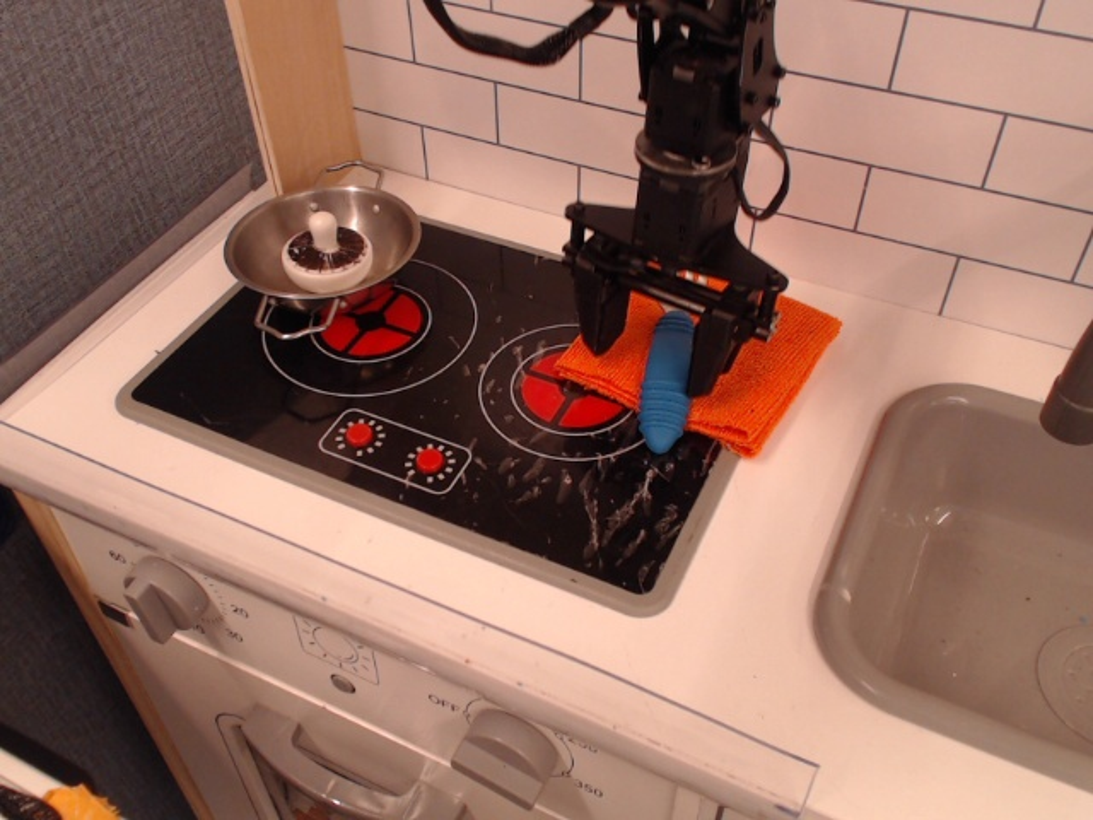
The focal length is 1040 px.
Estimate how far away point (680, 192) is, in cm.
40.7
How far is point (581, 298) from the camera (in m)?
0.46
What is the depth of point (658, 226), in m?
0.42
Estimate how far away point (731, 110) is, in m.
0.39
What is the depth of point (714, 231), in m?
0.43
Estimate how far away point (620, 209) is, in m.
0.46
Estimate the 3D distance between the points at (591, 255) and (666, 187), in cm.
5.6
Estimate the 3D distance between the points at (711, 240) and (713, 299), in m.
0.03
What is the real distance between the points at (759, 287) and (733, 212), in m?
0.04
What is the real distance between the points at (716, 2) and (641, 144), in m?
0.08
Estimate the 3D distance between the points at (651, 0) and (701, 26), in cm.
3.2
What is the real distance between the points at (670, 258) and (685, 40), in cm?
8.5
